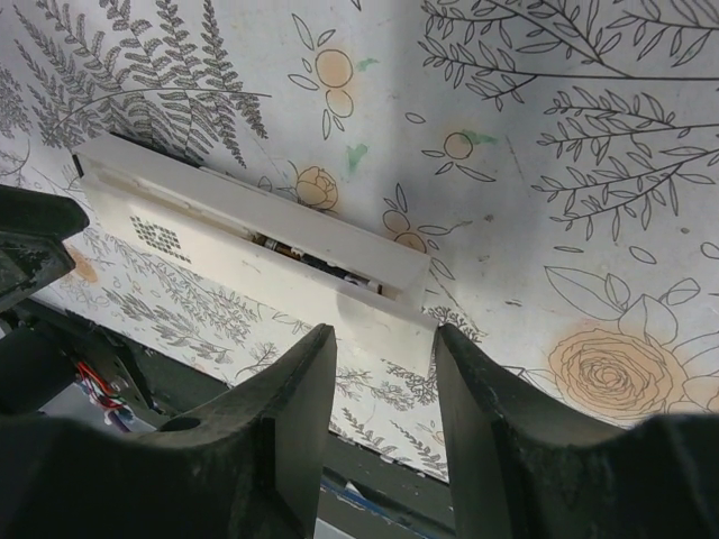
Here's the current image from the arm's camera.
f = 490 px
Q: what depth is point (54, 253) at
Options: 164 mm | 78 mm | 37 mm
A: 164 mm
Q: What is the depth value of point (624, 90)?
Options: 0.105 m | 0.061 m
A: 0.105 m
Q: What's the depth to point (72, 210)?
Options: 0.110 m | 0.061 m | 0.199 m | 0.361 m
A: 0.199 m
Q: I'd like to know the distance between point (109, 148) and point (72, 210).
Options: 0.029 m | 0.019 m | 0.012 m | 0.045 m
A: 0.029 m
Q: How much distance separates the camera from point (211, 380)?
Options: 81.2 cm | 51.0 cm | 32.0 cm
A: 32.0 cm
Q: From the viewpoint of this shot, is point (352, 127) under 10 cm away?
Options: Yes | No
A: No
